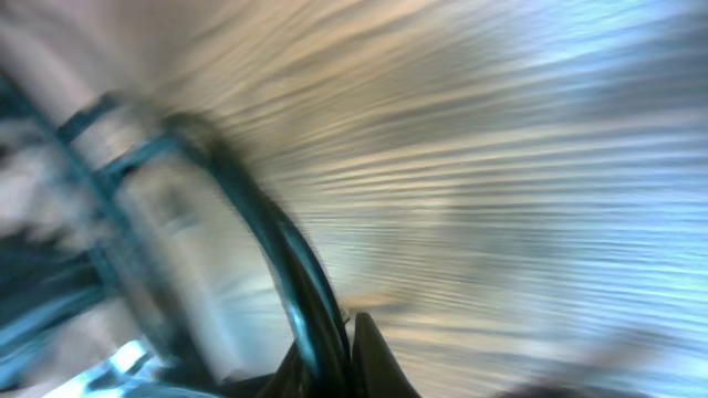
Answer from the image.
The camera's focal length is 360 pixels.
<question>Which is further into the scene, pixel (472, 161) or pixel (676, 217)?</question>
<answer>pixel (472, 161)</answer>
<question>Which is further into the scene, pixel (453, 49) or pixel (641, 127)?</question>
<answer>pixel (453, 49)</answer>
<question>Which is further into the scene, pixel (450, 372) or pixel (591, 254)?</question>
<answer>pixel (450, 372)</answer>
<question>If you measured straight from pixel (644, 284) to pixel (591, 254) with a ruler, what would you get in centimeters?</question>
<answer>1.5 cm</answer>
<question>Estimate how far from the lens pixel (644, 284) is. (in centimeters)</question>
<answer>10.3 cm</answer>
<question>How far do you reckon pixel (453, 49) is from pixel (641, 127) in centimeters?</question>
<answer>5.4 cm</answer>
